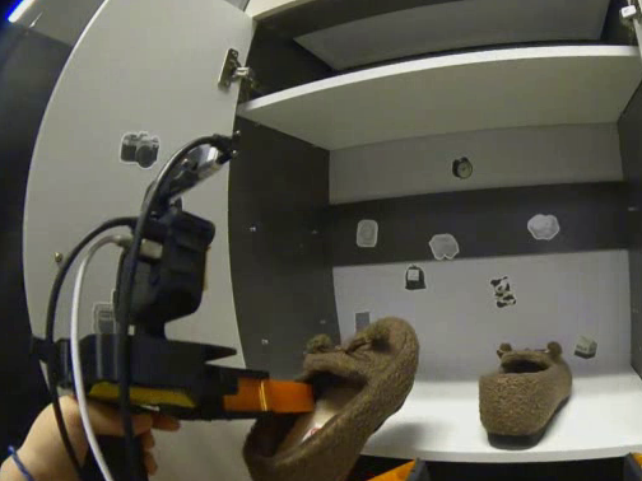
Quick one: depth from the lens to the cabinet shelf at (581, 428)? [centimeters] 32.0cm
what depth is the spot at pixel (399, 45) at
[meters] 0.629m
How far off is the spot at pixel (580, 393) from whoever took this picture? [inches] 16.3in
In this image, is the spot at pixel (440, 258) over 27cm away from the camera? yes
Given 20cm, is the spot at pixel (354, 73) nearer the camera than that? no
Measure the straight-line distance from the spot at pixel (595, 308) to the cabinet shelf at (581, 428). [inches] 10.7in
